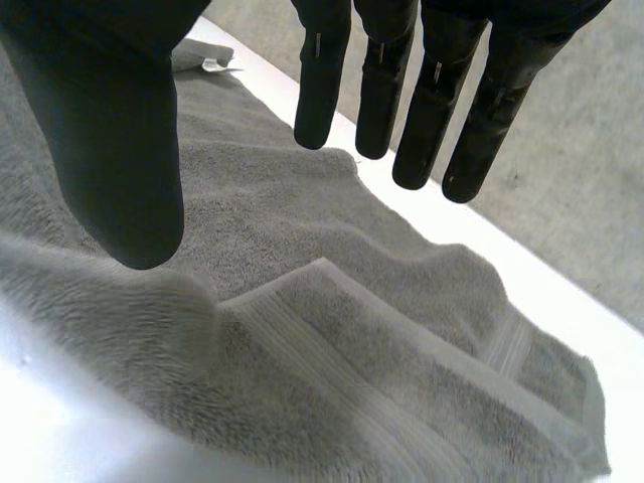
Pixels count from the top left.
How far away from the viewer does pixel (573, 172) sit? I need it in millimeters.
563 millimeters
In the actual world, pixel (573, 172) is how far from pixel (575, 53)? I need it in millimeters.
160 millimeters
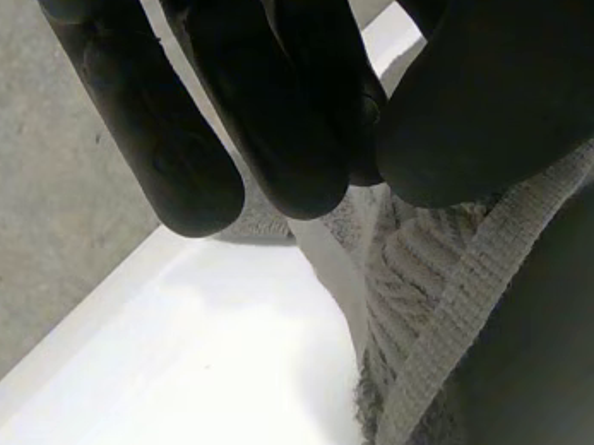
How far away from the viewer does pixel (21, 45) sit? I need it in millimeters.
634 millimeters
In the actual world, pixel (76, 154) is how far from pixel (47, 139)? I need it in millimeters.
28 millimeters
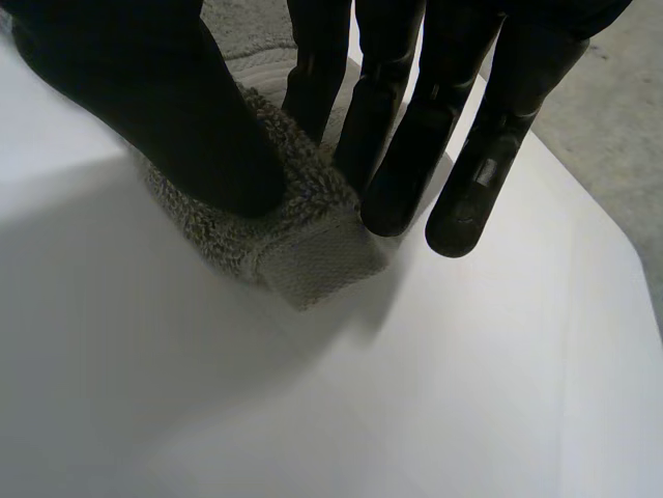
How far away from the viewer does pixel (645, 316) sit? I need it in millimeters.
378 millimeters
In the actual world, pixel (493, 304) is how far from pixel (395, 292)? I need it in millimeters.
69 millimeters
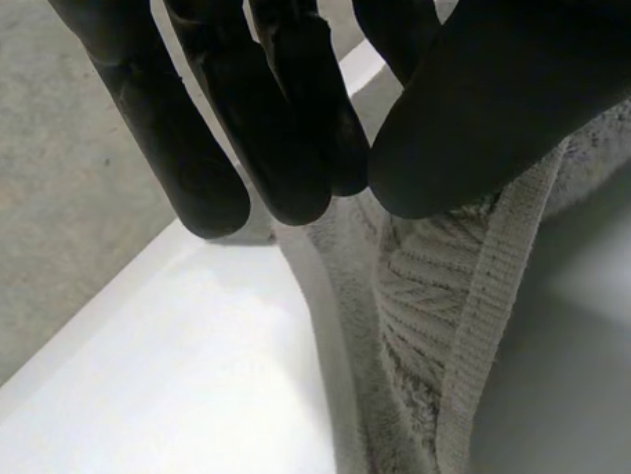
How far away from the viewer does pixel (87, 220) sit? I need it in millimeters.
645 millimeters
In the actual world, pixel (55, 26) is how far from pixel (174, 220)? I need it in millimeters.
243 millimeters
